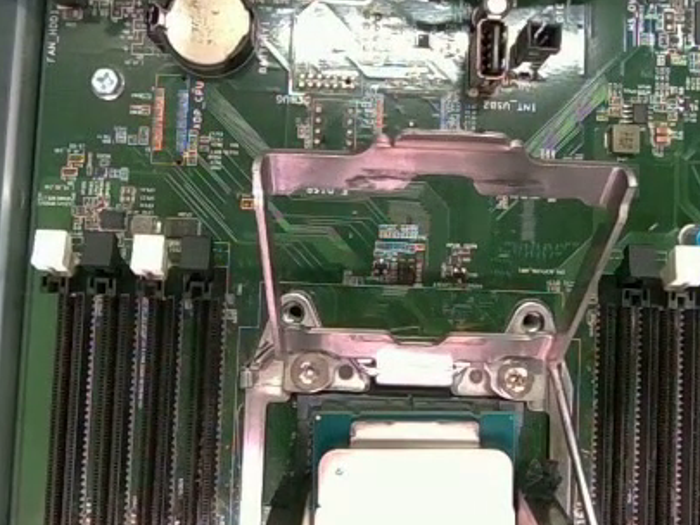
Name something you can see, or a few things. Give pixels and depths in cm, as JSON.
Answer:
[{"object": "socket", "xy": [270, 441], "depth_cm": 16.2}, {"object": "metal load plate", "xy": [438, 237], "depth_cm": 16.3}]

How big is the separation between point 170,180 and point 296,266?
3.6 cm

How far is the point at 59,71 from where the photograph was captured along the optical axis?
0.163 m

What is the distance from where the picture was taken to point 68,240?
0.147 metres

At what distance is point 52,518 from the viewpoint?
0.530 ft

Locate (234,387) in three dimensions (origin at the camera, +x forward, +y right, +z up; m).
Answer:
(0.162, -0.027, -0.029)

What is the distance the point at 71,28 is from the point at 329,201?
75mm

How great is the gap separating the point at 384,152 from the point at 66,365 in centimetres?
9.7

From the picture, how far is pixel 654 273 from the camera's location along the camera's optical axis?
5.83 inches

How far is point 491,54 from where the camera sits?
5.94 inches

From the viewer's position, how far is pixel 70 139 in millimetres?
163

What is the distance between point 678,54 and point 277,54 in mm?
98

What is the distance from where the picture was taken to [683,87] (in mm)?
162

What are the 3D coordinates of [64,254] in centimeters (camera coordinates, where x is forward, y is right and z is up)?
(14.6, -6.0, 0.2)

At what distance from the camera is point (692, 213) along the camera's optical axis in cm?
16.2
